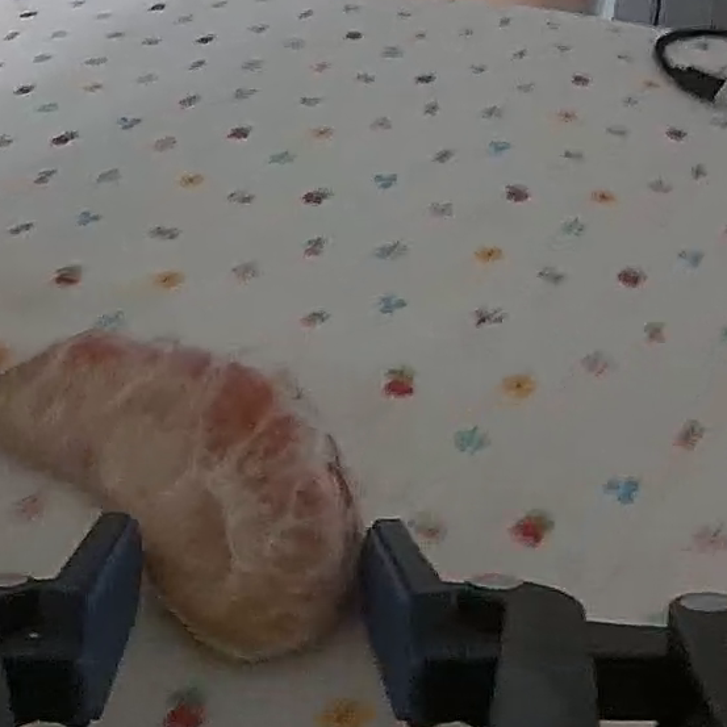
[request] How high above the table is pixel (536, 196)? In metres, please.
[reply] 0.000m.
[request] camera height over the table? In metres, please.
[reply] 0.142m.
